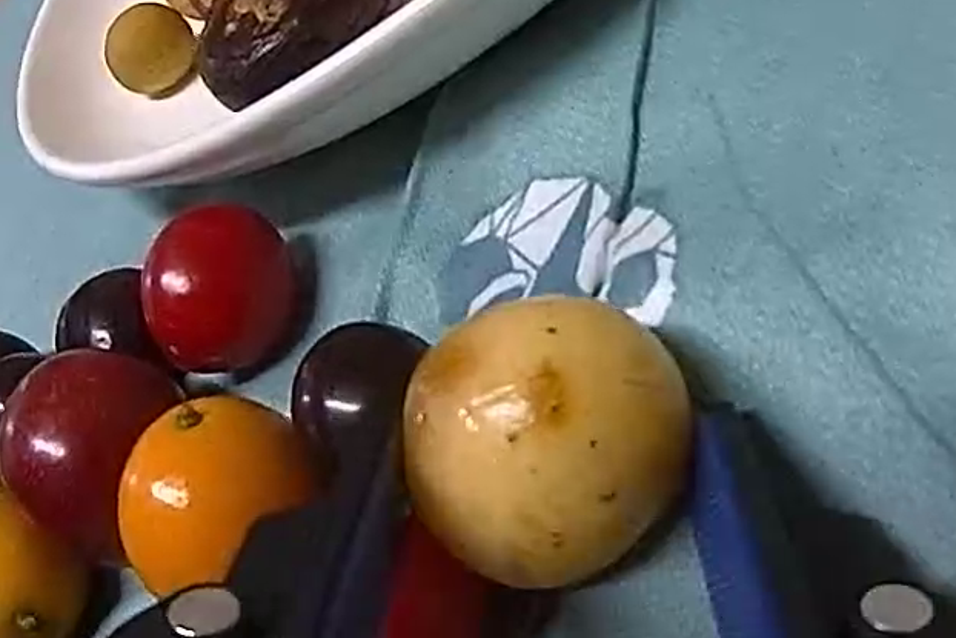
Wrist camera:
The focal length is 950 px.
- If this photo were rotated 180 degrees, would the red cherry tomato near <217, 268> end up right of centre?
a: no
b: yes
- b
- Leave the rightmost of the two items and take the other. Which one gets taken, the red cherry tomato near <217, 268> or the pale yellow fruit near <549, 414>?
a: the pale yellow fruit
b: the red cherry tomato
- b
